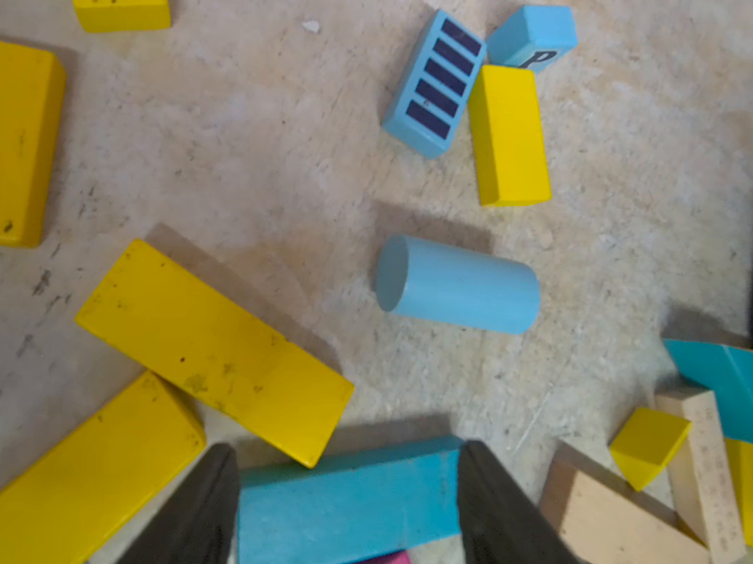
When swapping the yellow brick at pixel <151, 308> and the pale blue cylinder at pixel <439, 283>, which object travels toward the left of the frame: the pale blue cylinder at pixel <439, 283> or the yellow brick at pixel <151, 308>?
the pale blue cylinder

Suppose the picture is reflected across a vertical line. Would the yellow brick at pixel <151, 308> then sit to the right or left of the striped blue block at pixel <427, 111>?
right

